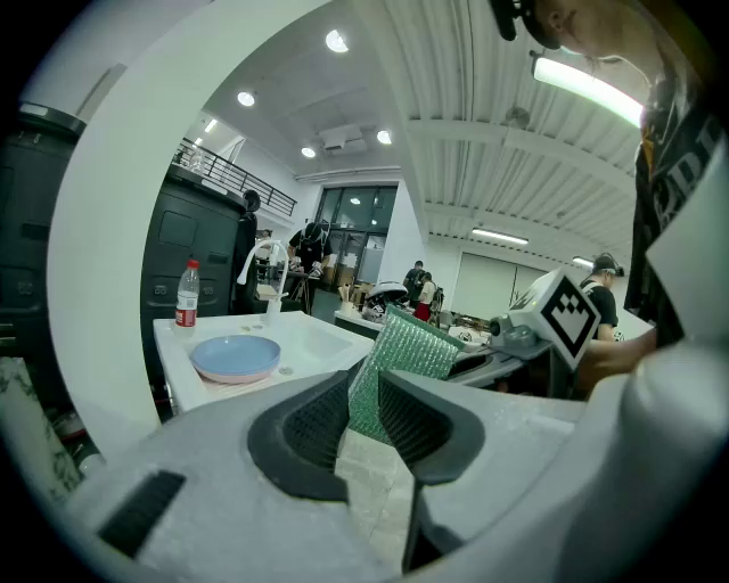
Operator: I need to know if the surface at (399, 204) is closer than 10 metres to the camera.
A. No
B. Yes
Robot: B. Yes
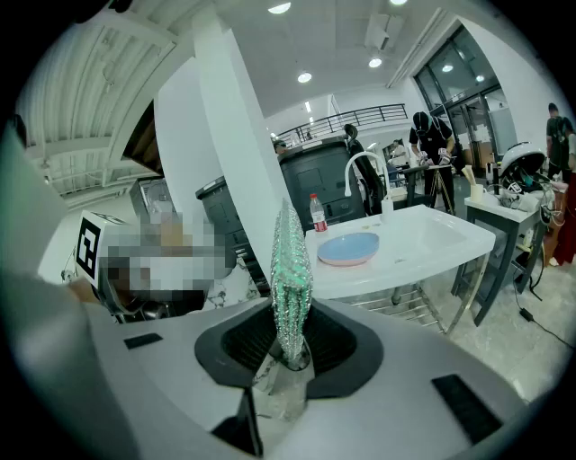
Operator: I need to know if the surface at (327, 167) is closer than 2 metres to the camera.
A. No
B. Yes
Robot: B. Yes
